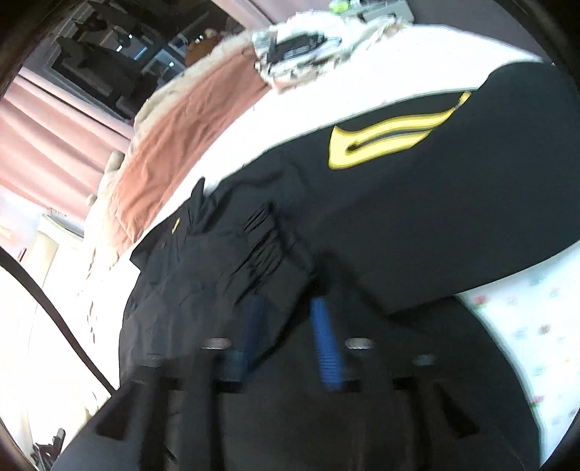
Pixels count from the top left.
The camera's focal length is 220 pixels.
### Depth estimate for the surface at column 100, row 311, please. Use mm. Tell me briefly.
541 mm.

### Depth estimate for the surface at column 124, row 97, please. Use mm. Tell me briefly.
1016 mm.

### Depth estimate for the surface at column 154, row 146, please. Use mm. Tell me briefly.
474 mm.

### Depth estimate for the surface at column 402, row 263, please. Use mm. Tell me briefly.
104 mm.

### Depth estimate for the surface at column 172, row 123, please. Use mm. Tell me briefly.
462 mm.

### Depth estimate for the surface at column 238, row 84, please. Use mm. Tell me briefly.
448 mm.

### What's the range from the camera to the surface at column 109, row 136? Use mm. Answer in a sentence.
It's roughly 855 mm from the lens.

